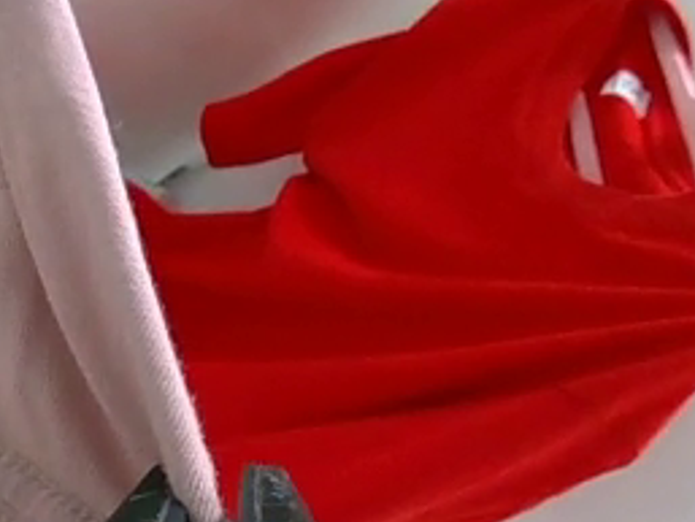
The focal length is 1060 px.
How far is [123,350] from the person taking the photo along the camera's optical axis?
0.411 feet

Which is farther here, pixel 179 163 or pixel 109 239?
pixel 179 163

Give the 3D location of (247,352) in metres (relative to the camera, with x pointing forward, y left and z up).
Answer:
(0.643, 0.062, -0.057)

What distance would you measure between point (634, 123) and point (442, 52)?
15.7cm

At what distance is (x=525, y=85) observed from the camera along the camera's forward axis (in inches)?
26.31

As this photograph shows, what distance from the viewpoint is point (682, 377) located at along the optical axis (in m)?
0.49

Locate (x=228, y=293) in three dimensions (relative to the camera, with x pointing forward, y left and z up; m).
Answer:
(0.683, 0.078, -0.022)

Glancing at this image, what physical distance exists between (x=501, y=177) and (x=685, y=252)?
0.14m

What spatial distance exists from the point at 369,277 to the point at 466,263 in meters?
0.06

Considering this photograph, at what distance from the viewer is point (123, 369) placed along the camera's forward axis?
125 mm

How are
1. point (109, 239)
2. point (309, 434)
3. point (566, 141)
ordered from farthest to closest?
point (566, 141), point (309, 434), point (109, 239)

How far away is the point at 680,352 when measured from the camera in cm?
49.4

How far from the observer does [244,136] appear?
2.596 ft

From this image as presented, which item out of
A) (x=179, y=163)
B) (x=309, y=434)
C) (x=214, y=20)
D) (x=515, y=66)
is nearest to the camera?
(x=309, y=434)

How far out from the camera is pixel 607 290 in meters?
0.53

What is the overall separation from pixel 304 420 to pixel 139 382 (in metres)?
0.44

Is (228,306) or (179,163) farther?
(179,163)

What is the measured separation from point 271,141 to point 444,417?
1.074 ft

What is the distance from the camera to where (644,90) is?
0.64 metres

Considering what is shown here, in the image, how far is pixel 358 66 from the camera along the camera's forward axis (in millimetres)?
756

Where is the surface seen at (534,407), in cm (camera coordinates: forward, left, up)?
(50.7, -8.8, -7.0)
